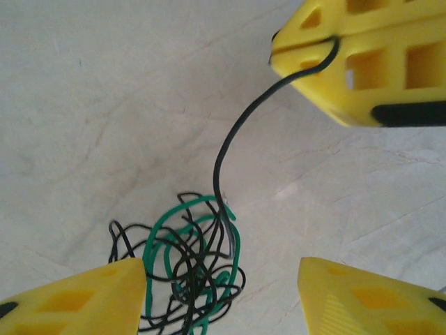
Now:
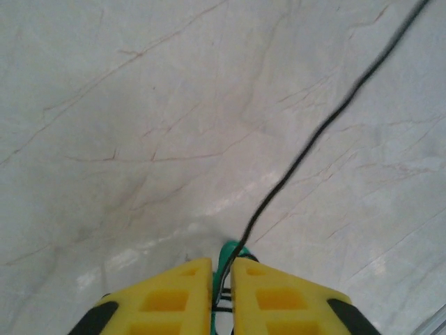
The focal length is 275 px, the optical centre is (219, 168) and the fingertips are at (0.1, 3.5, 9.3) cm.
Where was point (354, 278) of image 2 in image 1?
[354, 243]
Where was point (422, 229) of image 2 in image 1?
[419, 213]
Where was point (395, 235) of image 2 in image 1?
[393, 212]
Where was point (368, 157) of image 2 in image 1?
[371, 141]
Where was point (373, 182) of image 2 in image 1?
[375, 162]
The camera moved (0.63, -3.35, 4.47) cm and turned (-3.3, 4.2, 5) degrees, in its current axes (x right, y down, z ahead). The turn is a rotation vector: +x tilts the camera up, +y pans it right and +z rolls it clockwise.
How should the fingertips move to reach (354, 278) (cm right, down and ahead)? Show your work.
Same point in image 1: (354, 243)
Lens distortion: small
Without the rotation = (354, 243) rotated by (3.3, -4.2, -5) degrees = (333, 214)
Shift in y = 214 - 278 = -64 px
Pixels from centre = 214 - 168 = 46 px
Depth = (focal length × move down - pixels from centre × move ahead) / shift = (275 × (-3.35) - 46 × 4.47) / (-64) = (-921.25 - 205.62) / (-64) = -1126.87 / (-64) = 17.6 cm
Right of the camera = (x - centre x) × depth / focal length = (354 - 219) × 17.6 / 275 = 8.6 cm
Down from the camera = (y - centre y) × depth / focal length = (278 - 168) × 17.6 / 275 = 7.0 cm
Offset = (right, down, depth) - fingertips = (8.6, 7.0, 17.6) - (0.1, 3.5, 9.3) = (8.5, 3.5, 8.3) cm
Between the fingers? no
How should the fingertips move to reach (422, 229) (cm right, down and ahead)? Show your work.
Same point in image 1: (419, 213)
Lens distortion: small
Without the rotation = (419, 213) rotated by (3.3, -4.2, -5) degrees = (391, 179)
Shift in y = 179 - 229 = -50 px
Pixels from centre = 179 - 168 = 11 px
Depth = (focal length × move down - pixels from centre × move ahead) / shift = (275 × (-3.35) - 11 × 4.47) / (-50) = (-921.25 - 49.17) / (-50) = -970.42 / (-50) = 19.4 cm
Right of the camera ≈ 14.6 cm
Down from the camera ≈ 4.4 cm
Offset = (right, down, depth) - fingertips = (14.6, 4.4, 19.4) - (0.1, 3.5, 9.3) = (14.5, 0.9, 10.1) cm
Between the fingers? no
